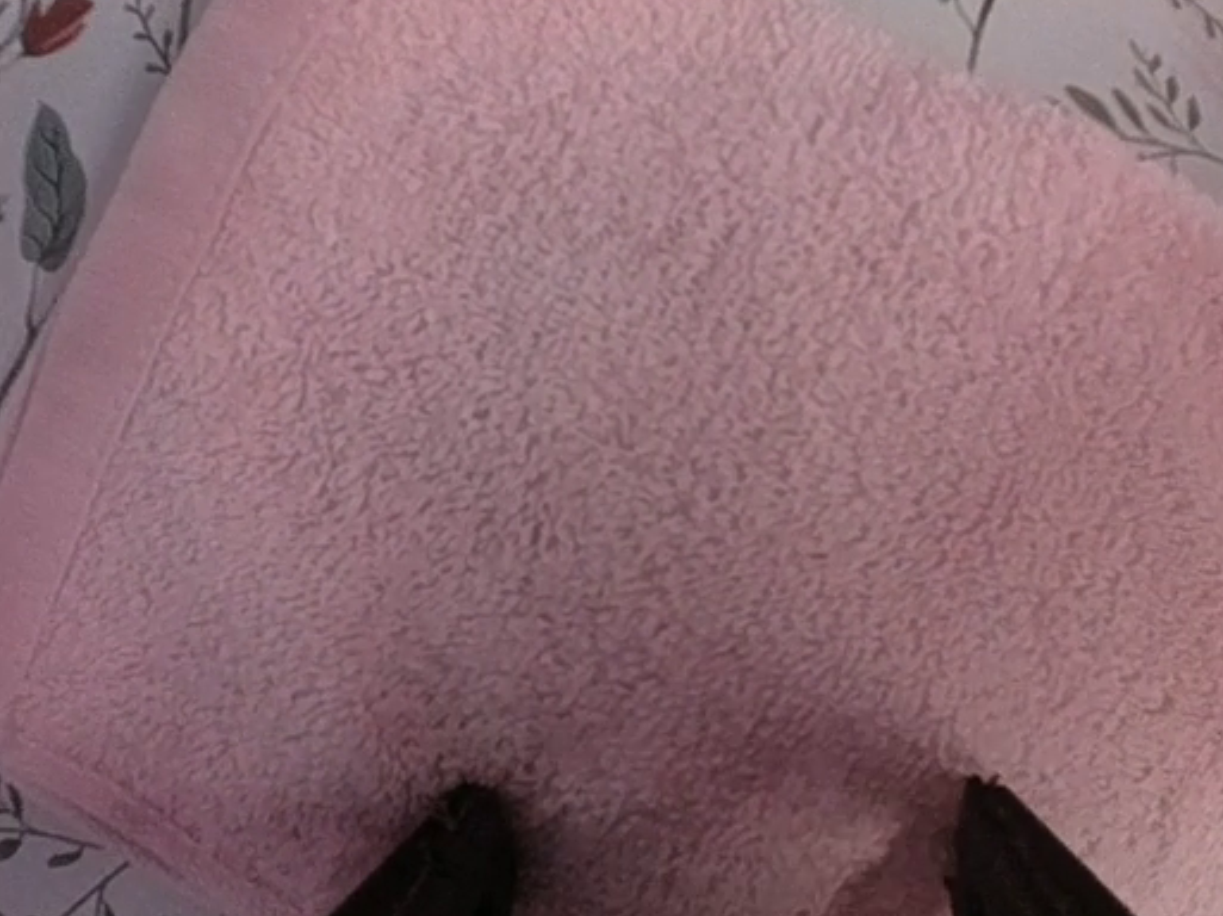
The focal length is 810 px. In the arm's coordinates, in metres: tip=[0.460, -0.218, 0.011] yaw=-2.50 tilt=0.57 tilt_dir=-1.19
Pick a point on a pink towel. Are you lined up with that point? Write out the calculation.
Pink towel: pixel (604, 392)
Going straight down, the gripper lands at: (729, 825)
Offset right in the picture ≈ -0.015 m
Offset up in the picture ≈ 0.055 m
Picture right, in the arm's axes = (cos(yaw), sin(yaw)) = (cos(-2.50), sin(-2.50)) = (-0.801, -0.598)
Picture up, in the arm's axes = (-sin(yaw), cos(yaw)) = (0.598, -0.801)
Move = offset right × picture right + offset up × picture up = -0.015 × (-0.801, -0.598) + 0.055 × (0.598, -0.801) = (0.045, -0.035) m
Goal = tip + move = (0.460, -0.218) + (0.045, -0.035) = (0.505, -0.253) m
Length of the move = √(0.045² + (-0.035)²) = 0.057 m
Lined up (within 0.02 m)? 0.057 ≥ 0.02, so no
